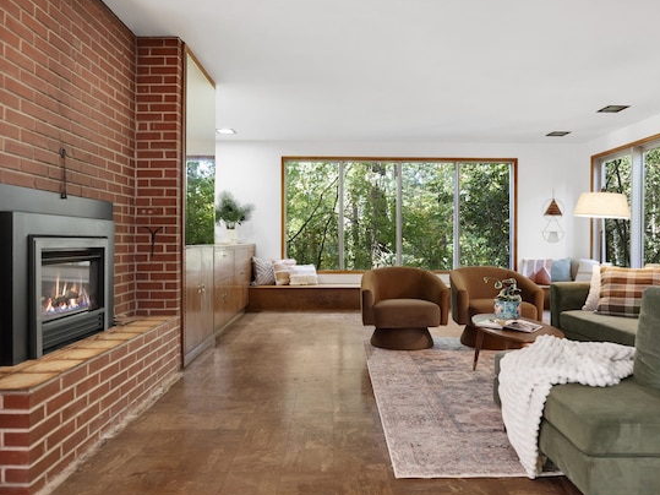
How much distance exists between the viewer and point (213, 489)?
88.6 inches

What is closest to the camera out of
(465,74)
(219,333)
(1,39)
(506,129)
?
(1,39)

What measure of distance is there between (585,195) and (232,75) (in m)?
3.48

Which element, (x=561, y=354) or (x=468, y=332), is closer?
(x=561, y=354)

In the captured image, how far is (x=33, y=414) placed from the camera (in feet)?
7.16

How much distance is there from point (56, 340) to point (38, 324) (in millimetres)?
248

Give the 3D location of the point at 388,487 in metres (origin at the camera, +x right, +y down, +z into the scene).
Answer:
(0.25, 1.01, 2.26)

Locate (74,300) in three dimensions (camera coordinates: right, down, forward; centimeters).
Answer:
(-146, 30, 309)

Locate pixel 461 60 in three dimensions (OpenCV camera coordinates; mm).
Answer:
(1103, -1570, 4442)

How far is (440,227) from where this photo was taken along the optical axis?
8.49 meters

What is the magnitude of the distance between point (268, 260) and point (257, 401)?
480 cm

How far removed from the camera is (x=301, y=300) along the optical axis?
25.2ft

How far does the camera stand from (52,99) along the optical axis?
9.55 ft

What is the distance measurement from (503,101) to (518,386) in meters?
4.14

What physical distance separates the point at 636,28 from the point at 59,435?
434 centimetres

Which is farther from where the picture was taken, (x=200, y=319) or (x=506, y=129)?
(x=506, y=129)

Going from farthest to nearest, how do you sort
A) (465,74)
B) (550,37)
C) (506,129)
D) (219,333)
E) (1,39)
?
(506,129)
(219,333)
(465,74)
(550,37)
(1,39)

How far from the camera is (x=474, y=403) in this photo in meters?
3.36

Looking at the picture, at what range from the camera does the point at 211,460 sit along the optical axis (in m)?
2.55

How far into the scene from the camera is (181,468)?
2457mm

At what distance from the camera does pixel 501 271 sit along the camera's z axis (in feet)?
17.9

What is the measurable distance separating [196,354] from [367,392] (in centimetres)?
178

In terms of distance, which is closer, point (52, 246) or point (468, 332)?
point (52, 246)
